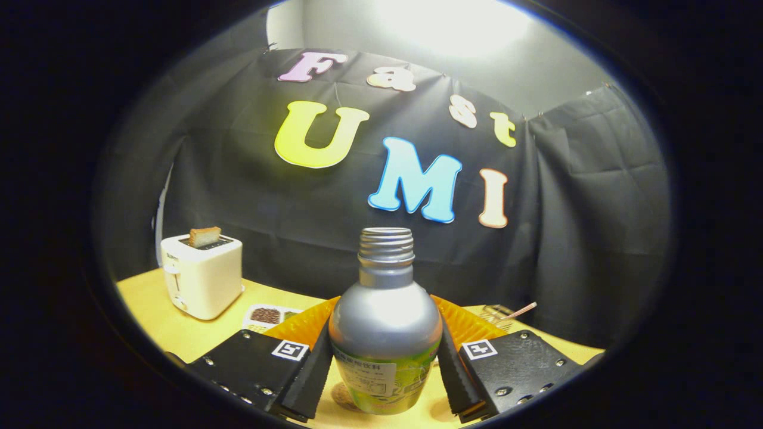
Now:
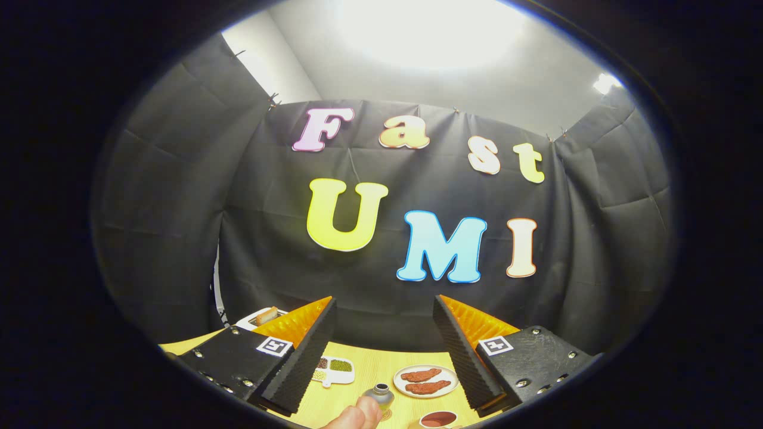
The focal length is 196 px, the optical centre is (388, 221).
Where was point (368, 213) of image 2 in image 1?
[345, 132]
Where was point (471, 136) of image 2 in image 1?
[453, 94]
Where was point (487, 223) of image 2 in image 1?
[462, 165]
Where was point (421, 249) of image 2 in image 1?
[397, 175]
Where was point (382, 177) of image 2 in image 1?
[364, 107]
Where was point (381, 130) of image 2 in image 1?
[370, 73]
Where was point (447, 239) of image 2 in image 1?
[423, 171]
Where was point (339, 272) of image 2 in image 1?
[301, 195]
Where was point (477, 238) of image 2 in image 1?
[452, 176]
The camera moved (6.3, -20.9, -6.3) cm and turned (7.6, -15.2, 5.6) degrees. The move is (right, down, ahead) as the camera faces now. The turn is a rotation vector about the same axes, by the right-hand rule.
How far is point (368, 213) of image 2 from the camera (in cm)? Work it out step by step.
Match in image 1: (345, 132)
Lens distortion: too large to triangulate
Estimated depth ≈ 71.6 cm
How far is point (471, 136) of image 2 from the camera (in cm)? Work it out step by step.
Match in image 1: (453, 94)
Lens distortion: too large to triangulate
Estimated depth ≈ 80.4 cm
